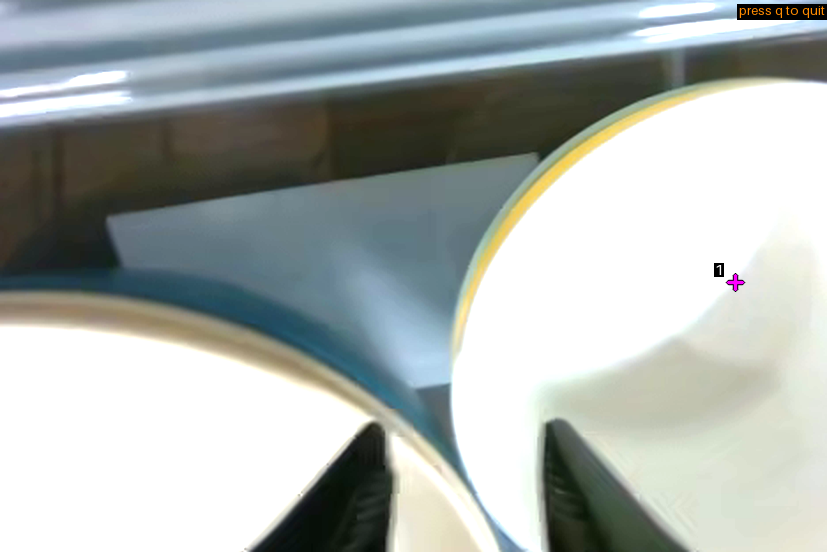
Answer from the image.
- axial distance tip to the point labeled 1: 0.066 m
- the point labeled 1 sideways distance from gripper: right by 0.073 m
